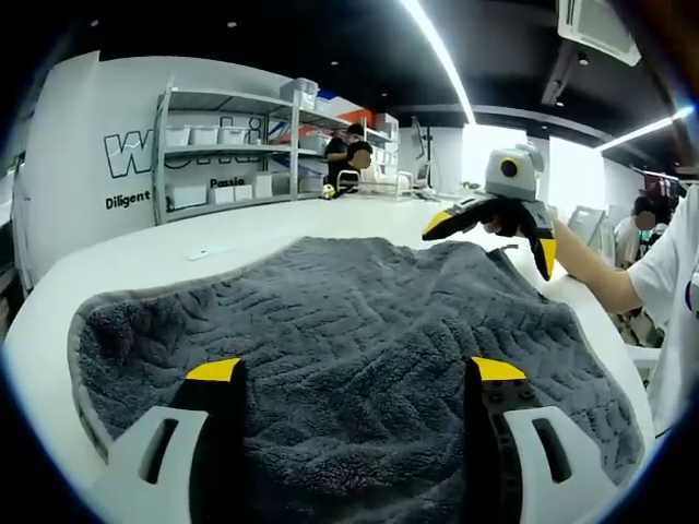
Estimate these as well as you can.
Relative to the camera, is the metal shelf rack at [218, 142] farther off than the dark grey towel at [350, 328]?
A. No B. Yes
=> B
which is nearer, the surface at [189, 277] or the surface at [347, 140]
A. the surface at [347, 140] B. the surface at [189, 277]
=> B
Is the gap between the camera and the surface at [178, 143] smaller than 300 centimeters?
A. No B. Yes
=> B
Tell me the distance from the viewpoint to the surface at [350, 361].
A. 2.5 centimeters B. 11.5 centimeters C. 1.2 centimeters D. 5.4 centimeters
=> B
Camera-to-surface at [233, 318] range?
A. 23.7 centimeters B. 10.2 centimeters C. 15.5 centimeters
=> C
